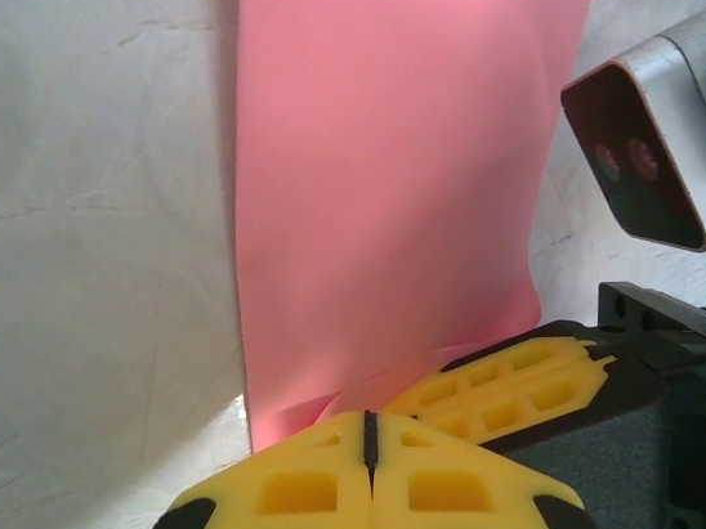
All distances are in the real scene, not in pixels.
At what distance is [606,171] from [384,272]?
5.9 cm

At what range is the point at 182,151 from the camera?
0.084 metres

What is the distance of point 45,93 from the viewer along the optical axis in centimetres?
7.0

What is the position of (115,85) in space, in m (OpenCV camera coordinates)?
(-0.035, -0.027, 0.075)

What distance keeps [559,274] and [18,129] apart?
0.160 meters

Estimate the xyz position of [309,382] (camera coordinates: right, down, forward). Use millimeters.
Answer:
(-9, 26, 112)

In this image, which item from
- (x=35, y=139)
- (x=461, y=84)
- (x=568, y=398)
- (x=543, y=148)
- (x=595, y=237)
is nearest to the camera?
(x=35, y=139)

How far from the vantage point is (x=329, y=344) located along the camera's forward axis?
0.113 m

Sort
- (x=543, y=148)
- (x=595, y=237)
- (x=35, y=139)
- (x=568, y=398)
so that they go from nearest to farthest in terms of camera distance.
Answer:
1. (x=35, y=139)
2. (x=568, y=398)
3. (x=543, y=148)
4. (x=595, y=237)

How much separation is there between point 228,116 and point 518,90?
0.288 ft

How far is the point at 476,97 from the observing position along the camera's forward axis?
5.00 inches

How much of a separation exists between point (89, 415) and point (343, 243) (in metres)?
0.057

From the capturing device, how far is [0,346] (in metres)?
0.073

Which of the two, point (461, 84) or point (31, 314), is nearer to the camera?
point (31, 314)

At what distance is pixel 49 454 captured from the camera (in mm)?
81

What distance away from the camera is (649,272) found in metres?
0.230

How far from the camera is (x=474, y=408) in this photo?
0.108m

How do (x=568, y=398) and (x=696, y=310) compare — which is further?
(x=696, y=310)

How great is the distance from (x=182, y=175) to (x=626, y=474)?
0.091 meters

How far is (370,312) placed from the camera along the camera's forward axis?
11.9cm

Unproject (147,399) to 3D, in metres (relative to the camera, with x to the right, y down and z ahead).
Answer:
(-0.036, 0.023, 0.089)

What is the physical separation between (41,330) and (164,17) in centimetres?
5.1
